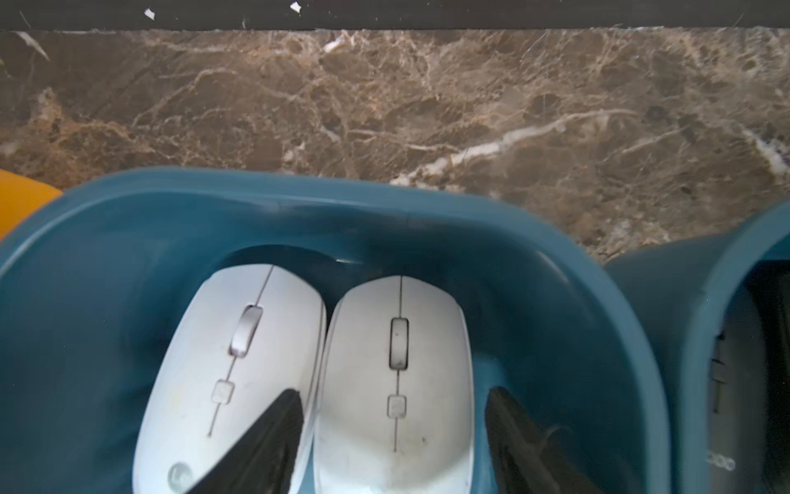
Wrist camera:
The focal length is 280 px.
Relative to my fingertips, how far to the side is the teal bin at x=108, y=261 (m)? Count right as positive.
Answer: -0.084
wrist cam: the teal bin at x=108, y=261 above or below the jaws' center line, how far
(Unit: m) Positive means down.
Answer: -0.048
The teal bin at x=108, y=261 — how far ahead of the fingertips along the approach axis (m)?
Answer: 0.007
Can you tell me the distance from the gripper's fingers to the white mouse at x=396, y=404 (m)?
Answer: 0.001
